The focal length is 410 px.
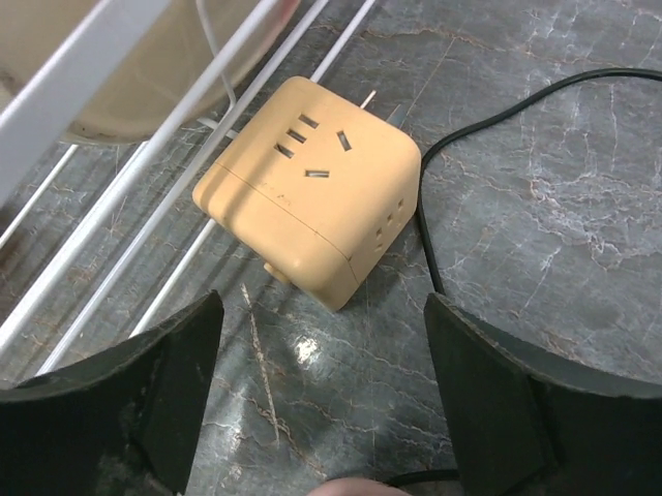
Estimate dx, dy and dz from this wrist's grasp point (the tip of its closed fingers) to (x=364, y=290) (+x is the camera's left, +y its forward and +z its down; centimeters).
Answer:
(-1.7, 1.9, -0.3)

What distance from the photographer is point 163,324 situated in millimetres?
115

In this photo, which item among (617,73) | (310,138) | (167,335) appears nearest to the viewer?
(167,335)

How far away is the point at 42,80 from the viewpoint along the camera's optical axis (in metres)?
0.071

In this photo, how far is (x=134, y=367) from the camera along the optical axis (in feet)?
0.279

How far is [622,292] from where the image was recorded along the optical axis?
0.152 meters

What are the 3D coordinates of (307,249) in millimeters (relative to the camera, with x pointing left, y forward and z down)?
(6, 117, 0)

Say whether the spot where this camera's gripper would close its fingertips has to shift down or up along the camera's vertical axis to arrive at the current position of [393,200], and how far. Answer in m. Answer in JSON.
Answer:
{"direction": "up", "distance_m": 0.036}

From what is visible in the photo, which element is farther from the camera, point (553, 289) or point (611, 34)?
point (611, 34)

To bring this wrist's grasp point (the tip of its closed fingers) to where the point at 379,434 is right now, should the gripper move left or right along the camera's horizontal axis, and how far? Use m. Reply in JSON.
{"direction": "right", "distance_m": 0.021}

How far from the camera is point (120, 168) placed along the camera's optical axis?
0.682 ft

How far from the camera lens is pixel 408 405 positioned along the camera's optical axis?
0.503 feet

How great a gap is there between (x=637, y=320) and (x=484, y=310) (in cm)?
5.4

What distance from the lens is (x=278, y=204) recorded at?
0.402 feet

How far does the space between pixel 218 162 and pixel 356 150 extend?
0.045 meters

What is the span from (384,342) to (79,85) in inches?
5.10

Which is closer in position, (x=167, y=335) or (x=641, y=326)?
(x=167, y=335)

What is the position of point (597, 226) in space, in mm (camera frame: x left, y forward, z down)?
(-108, 161, -9)

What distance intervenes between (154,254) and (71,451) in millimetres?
136

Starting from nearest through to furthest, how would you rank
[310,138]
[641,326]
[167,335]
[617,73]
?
[167,335] < [310,138] < [641,326] < [617,73]

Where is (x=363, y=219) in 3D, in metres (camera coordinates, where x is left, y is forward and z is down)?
(-0.010, 0.119, -0.009)

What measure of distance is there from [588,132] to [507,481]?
0.152 m

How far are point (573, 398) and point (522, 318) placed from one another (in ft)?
0.335

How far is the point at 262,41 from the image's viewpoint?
7.28 inches

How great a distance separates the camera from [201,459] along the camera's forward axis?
16.0 centimetres

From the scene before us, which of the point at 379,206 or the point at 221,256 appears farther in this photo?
the point at 221,256

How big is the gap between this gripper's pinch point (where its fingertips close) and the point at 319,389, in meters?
0.037
